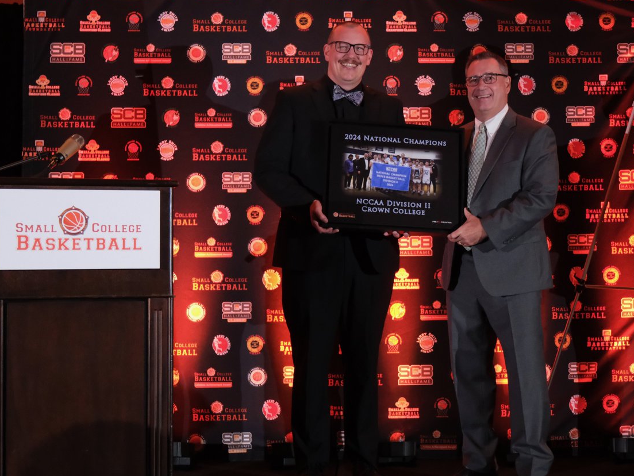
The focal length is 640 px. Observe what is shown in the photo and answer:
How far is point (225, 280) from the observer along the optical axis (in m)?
3.76

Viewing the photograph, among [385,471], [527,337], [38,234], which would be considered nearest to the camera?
[38,234]

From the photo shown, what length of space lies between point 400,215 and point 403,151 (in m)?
0.28

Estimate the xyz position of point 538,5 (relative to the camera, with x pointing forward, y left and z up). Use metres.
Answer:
(3.84, -1.34, 1.40)

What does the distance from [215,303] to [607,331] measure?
91.8 inches

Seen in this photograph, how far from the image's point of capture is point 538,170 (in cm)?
288

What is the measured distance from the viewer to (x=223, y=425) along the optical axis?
12.2 feet

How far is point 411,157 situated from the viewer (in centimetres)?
272

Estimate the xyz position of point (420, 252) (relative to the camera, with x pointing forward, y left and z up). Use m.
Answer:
(3.79, -0.62, -0.09)

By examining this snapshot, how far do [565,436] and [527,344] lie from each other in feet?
4.04

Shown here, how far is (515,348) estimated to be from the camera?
286 cm

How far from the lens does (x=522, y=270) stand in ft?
9.37

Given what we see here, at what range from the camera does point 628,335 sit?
149 inches

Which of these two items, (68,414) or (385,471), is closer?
(68,414)

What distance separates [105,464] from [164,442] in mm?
221

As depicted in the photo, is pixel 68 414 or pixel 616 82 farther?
pixel 616 82

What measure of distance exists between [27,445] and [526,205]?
2212 millimetres

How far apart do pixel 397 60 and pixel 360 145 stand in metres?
1.35

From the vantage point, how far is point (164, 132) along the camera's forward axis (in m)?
3.77

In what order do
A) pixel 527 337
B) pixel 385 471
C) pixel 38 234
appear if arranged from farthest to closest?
1. pixel 385 471
2. pixel 527 337
3. pixel 38 234

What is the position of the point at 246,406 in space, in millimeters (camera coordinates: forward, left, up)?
(3731, 413, -986)

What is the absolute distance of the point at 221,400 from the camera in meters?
3.73

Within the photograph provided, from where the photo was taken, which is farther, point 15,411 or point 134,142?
point 134,142
